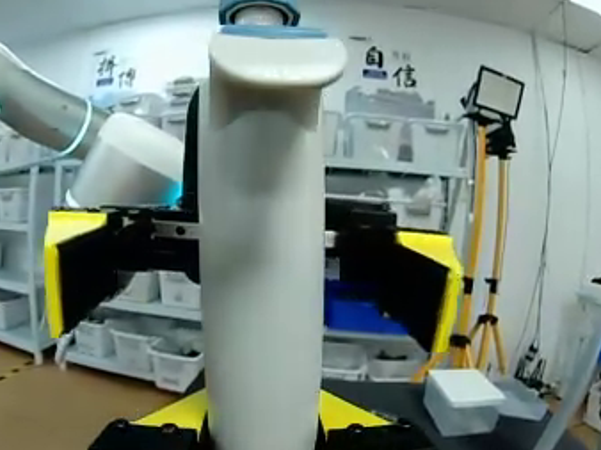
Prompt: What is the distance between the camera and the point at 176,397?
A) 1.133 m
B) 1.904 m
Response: B

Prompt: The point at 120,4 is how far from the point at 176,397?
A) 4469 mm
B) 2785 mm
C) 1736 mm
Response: B

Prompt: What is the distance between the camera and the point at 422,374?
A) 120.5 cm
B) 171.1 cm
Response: B

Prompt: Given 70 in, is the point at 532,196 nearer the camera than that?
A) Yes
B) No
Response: B

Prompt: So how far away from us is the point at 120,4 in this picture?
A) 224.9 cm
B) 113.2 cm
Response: A

